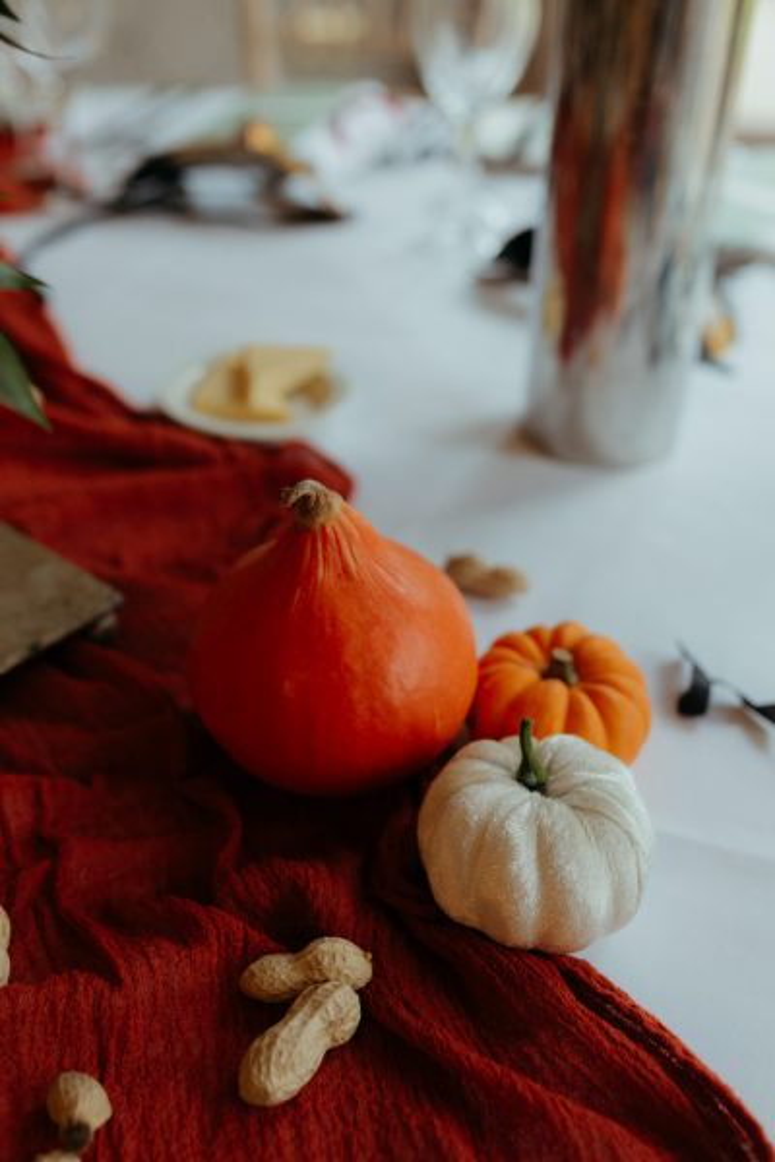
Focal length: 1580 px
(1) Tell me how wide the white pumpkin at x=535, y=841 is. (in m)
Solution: Approx. 0.086 metres.
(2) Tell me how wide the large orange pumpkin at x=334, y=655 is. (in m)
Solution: Approx. 0.132 metres.
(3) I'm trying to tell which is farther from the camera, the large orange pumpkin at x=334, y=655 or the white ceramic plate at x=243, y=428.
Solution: The white ceramic plate.
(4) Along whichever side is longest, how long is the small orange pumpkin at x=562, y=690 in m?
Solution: Approx. 0.077 metres.
